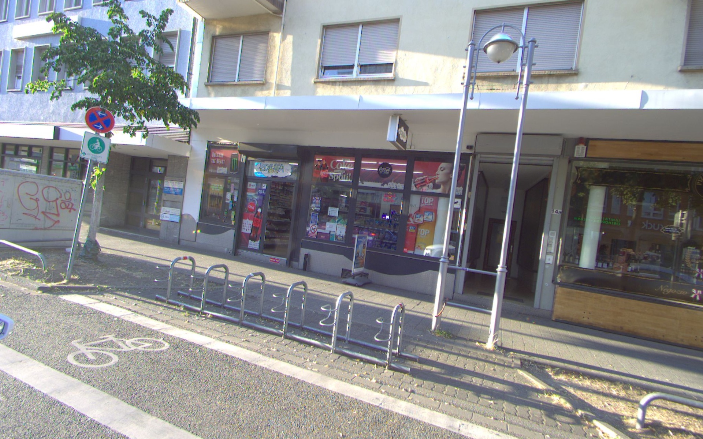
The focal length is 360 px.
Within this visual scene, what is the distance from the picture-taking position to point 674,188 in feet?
22.0

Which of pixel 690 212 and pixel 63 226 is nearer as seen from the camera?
pixel 63 226

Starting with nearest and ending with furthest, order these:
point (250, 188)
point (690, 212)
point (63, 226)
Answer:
1. point (63, 226)
2. point (250, 188)
3. point (690, 212)

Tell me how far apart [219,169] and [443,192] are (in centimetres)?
681

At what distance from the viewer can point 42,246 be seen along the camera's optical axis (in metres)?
8.32

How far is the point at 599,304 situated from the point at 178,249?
35.4 ft

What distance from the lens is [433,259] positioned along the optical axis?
8.49 metres

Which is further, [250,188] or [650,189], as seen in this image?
[250,188]

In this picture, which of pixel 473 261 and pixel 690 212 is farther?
pixel 690 212

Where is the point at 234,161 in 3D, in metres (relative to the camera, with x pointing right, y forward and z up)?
(-3.56, 10.88, 1.95)

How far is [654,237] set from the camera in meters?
14.7

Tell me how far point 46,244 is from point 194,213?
3800 mm

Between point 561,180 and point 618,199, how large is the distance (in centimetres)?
876

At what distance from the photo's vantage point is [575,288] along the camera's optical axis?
7.26 m

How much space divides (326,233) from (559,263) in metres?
5.44

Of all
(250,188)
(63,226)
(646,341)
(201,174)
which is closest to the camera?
(646,341)

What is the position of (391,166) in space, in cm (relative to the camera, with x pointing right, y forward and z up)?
(96, 888, 148)

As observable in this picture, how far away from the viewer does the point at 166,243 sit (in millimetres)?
11806

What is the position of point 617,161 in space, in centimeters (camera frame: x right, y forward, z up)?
(517, 705, 128)

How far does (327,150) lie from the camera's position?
9589 millimetres

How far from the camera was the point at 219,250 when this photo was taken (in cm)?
1097

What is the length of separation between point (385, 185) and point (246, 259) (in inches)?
178

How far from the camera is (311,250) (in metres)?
9.76
